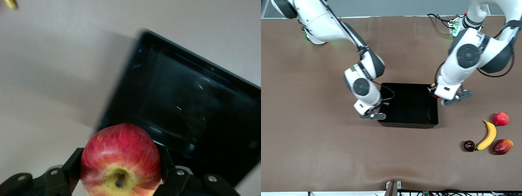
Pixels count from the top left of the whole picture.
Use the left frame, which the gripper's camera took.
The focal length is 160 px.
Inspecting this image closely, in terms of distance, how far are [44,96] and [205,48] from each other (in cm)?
42.7

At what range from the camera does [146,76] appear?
1.277ft

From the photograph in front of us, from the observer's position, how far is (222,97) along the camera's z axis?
387mm

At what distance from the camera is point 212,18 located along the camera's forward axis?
352mm

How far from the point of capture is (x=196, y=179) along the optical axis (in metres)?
0.11

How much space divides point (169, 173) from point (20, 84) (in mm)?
454

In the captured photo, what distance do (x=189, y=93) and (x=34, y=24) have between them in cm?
41.1

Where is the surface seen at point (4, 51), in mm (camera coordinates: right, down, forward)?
(-320, -122, 396)

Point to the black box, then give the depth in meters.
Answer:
(183, 106), 0.404 meters

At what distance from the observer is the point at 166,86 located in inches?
15.40

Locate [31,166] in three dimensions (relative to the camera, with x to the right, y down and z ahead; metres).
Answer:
(-0.310, 0.207, 0.483)

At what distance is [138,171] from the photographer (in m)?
0.12

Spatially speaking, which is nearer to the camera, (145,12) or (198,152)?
(145,12)

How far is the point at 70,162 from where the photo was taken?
12.7cm

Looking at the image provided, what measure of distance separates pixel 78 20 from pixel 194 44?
0.911 feet

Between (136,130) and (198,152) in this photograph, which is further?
(198,152)

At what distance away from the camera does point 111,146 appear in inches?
4.98

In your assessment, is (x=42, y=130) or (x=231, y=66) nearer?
(x=231, y=66)

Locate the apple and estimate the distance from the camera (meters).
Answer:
(121, 157), 0.123 meters
